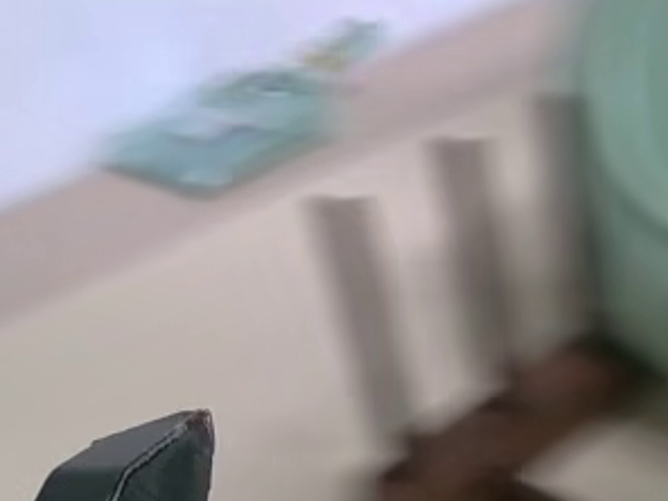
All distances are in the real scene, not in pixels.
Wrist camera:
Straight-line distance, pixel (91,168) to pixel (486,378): 43cm.
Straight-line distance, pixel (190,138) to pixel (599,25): 39cm.
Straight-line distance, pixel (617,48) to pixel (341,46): 44cm.
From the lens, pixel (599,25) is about 27cm away.
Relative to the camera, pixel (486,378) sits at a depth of 30cm.
